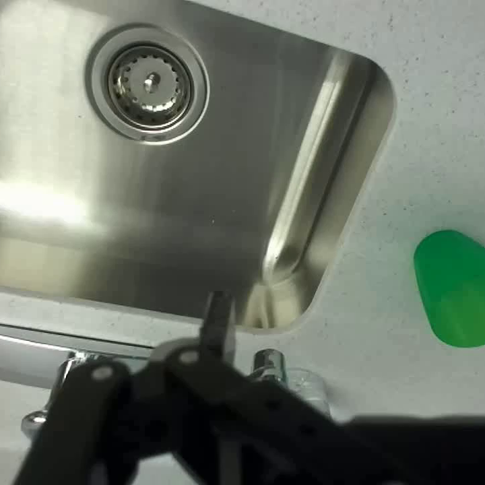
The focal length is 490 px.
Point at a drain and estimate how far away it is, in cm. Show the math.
Position in the image: (147, 86)
Endpoints: (92, 56), (202, 112)
Apparent size = √((202 - 92)² + (112 - 56)²) = 123 px
True size ≈ 11.9 cm
Distance from the camera = focal length × true size / apparent size = 490 × 11.9 / 123 = 47.4 cm
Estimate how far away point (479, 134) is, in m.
0.389
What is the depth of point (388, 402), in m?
0.545
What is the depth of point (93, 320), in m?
0.450
